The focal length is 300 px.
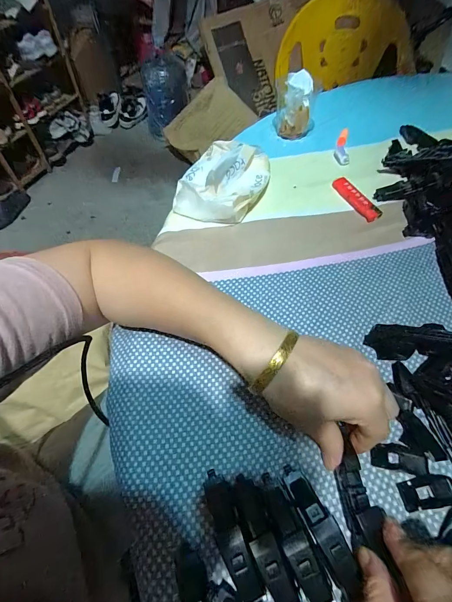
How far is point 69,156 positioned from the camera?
2.043 meters

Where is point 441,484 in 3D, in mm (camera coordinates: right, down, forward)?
(164, 140, 225)

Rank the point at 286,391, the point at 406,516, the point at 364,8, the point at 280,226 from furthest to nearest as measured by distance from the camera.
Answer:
1. the point at 364,8
2. the point at 280,226
3. the point at 406,516
4. the point at 286,391

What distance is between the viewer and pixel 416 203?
1.247ft

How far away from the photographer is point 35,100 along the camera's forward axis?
1797 mm

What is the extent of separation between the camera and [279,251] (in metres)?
0.383

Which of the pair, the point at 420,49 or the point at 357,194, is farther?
the point at 420,49

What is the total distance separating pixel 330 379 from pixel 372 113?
2.093 ft

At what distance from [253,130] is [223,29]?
2.044 m

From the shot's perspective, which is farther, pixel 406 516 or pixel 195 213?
pixel 195 213

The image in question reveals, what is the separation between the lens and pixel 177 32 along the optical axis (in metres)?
2.013

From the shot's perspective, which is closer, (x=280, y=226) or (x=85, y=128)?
(x=280, y=226)

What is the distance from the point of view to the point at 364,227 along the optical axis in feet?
1.254

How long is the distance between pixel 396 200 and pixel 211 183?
0.251 meters

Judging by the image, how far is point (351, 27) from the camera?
114.0 centimetres

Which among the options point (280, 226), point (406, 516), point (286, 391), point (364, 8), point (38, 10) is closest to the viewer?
point (286, 391)

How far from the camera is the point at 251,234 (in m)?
0.376

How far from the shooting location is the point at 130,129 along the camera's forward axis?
2359 millimetres

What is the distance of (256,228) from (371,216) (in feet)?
0.497

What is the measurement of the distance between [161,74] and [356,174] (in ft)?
7.035

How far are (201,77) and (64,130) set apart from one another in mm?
1076

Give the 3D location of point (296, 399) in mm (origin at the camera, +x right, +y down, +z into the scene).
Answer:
(45, 63, 189)

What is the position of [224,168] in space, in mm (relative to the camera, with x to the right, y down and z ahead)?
(-2, -161, 359)
